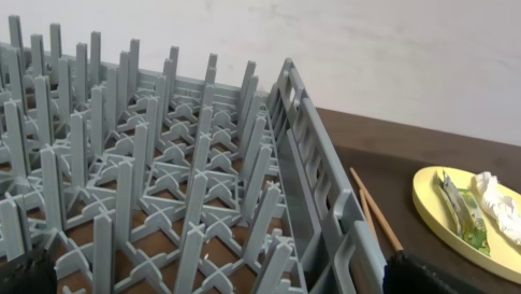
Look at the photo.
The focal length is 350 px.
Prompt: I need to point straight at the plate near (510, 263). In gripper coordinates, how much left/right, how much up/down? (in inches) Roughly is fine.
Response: 12 to the right / 8 down

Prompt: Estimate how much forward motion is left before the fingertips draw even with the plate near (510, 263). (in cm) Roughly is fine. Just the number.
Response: 20

